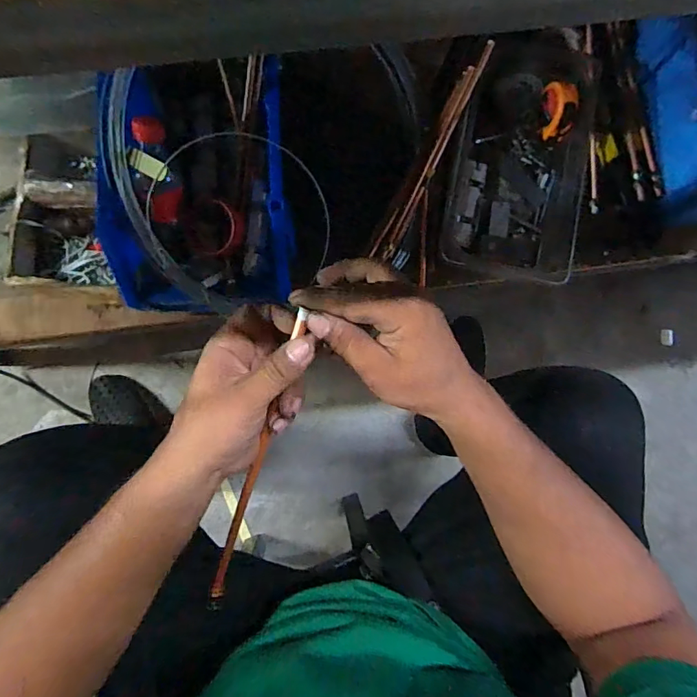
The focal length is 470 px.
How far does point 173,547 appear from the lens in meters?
0.336

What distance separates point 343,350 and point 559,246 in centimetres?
48.5

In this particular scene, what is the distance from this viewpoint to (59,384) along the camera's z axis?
85.6cm

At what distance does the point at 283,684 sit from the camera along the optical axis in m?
0.345

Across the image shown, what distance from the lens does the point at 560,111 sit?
2.138ft

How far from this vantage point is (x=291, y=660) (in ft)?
1.190

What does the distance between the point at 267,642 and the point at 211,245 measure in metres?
0.446

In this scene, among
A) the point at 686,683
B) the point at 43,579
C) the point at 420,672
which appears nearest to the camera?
the point at 686,683

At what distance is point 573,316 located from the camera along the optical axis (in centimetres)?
92.5

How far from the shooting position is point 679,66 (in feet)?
2.144

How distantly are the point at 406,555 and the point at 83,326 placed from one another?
53.8cm

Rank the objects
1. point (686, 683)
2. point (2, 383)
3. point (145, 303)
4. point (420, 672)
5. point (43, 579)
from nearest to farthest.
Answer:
point (686, 683), point (43, 579), point (420, 672), point (145, 303), point (2, 383)

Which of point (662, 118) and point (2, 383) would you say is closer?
point (662, 118)

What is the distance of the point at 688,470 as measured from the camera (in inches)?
38.30

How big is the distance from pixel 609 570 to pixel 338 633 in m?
0.215

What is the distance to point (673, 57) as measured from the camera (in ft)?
2.168

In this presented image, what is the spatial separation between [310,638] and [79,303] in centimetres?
53.6

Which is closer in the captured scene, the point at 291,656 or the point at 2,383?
the point at 291,656

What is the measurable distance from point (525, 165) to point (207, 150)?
0.446m

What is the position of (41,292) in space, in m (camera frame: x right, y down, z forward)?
(-0.408, -0.075, 0.621)

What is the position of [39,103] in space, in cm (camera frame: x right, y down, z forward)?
(-38.2, -30.4, 57.8)

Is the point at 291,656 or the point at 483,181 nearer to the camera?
the point at 291,656

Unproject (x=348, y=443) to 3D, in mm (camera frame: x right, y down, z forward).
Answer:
(0, 181, 892)
